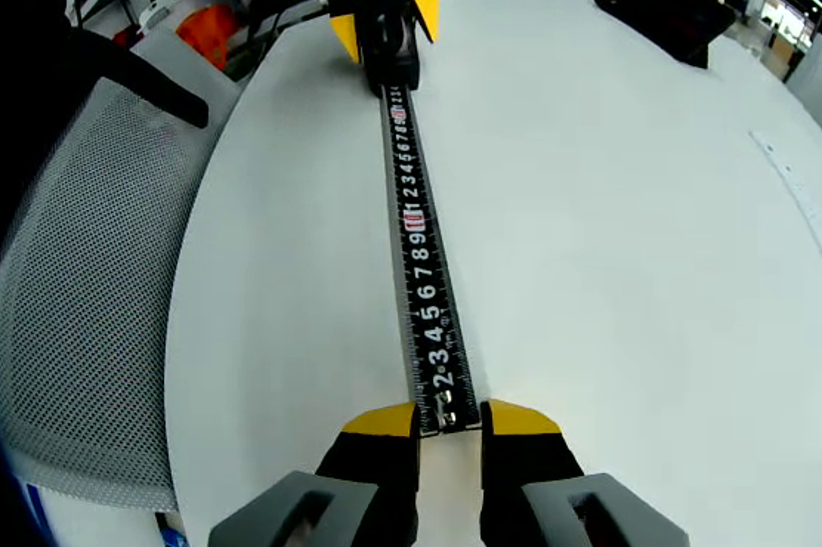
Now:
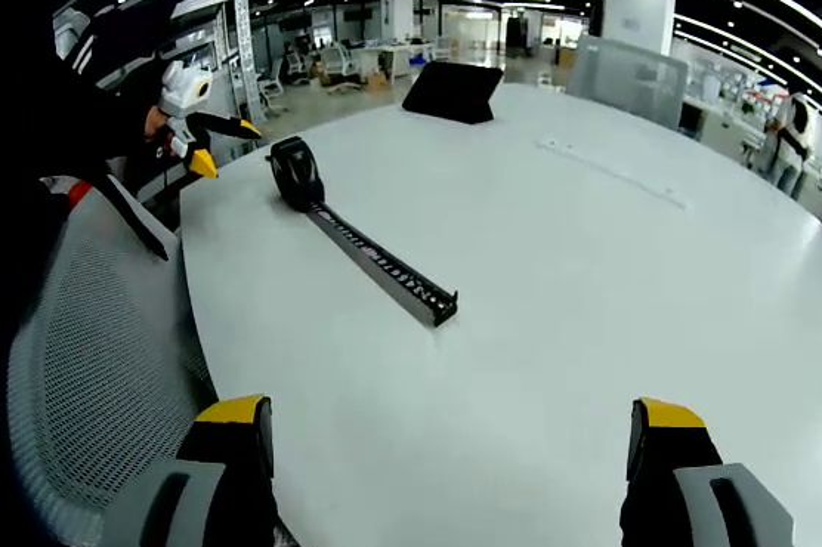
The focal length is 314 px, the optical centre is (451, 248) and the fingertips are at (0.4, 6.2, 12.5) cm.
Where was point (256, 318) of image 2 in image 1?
[240, 251]
